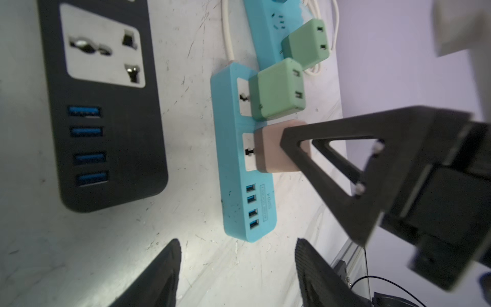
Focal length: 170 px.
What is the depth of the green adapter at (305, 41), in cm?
18.7
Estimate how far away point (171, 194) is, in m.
0.141
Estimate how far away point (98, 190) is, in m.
0.086
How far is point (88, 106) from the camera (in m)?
0.087
